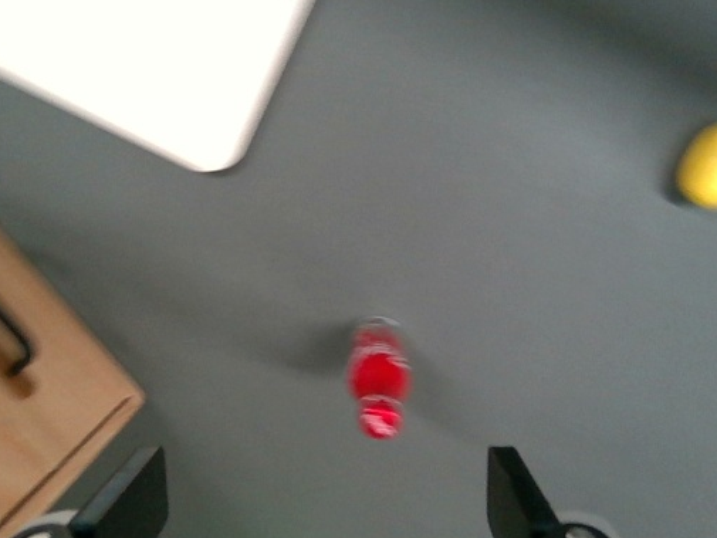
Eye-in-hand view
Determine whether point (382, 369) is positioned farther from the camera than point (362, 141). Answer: no
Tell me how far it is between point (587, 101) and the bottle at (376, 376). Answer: approx 34.1 cm
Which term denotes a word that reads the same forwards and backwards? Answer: A palindrome
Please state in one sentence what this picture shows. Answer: The picture shows a downward view of a grey surface with several objects on it, seen between two dark gripper fingers.
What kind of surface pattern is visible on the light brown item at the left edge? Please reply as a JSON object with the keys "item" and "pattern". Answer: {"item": "light brown wooden piece", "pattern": "wood grain"}
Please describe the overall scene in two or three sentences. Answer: A plain grey surface is viewed from above, with a small red bottle near the centre and a white, round-cornered panel at the upper left. A wooden piece with a black handle is partly visible at the left edge, and a yellow object is cut off at the right edge. Two dark gripper fingers extend into view along the bottom.
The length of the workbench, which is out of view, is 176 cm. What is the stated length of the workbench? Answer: 176 cm
